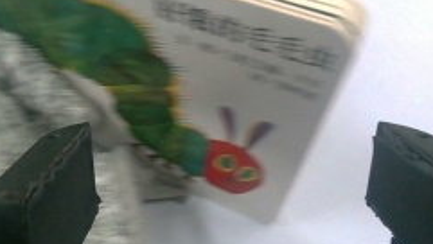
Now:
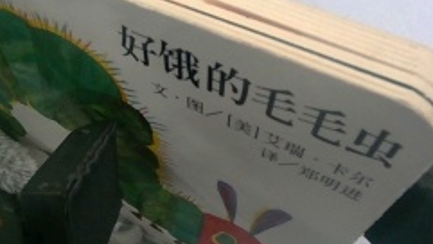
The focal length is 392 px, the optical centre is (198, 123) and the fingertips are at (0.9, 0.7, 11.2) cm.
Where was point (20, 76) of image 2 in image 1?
[68, 43]
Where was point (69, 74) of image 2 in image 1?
[109, 37]
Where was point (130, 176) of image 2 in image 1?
[147, 118]
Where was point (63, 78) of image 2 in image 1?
[104, 40]
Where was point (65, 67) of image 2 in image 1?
[107, 31]
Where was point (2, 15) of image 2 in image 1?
out of view
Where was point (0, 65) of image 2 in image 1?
[53, 36]
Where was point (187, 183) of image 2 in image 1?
[198, 114]
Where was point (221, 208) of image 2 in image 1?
[222, 131]
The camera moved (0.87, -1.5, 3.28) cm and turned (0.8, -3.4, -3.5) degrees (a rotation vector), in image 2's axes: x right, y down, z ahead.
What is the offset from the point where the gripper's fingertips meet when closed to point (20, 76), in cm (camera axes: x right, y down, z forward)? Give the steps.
Same point in image 1: (68, 43)
Lens distortion: small
Corrected for the turn = (68, 43) rotated by (-0.8, 3.4, 3.5) degrees = (98, 43)
Parallax in x = 98 - 20 = 78 px
Pixels from centre = 98 - 198 = -100 px
Depth = (focal length * move right - pixels from centre * move ahead) / parallax = (392 * 0.87 - (-100) * 3.28) / 78 = (341.04 - (-328)) / 78 = 669.04 / 78 = 8.6 cm
Right of the camera = (x - centre x) * depth / focal length = (20 - 198) * 8.6 / 392 = -3.9 cm
Down from the camera = (y - centre y) * depth / focal length = (76 - 123) * 8.6 / 392 = -1.0 cm
From the fingertips = (right, down, depth) - fingertips = (-3.9, -1.0, 8.6) - (0.9, 0.7, 11.2) = (-4.8, -1.7, -2.6) cm
Between the fingers? no
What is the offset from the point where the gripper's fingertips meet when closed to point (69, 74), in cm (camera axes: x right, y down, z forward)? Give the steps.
Same point in image 1: (109, 37)
Lens distortion: small
Corrected for the turn = (109, 37) rotated by (-0.8, 3.4, 3.5) degrees = (139, 39)
Parallax in x = 139 - 69 = 70 px
Pixels from centre = 139 - 198 = -59 px
Depth = (focal length * move right - pixels from centre * move ahead) / parallax = (392 * 0.87 - (-59) * 3.28) / 70 = (341.04 - (-193.52)) / 70 = 534.56 / 70 = 7.6 cm
Right of the camera = (x - centre x) * depth / focal length = (69 - 198) * 7.6 / 392 = -2.5 cm
Down from the camera = (y - centre y) * depth / focal length = (74 - 123) * 7.6 / 392 = -0.9 cm
From the fingertips = (right, down, depth) - fingertips = (-2.5, -0.9, 7.6) - (0.9, 0.7, 11.2) = (-3.4, -1.6, -3.6) cm
Between the fingers? no
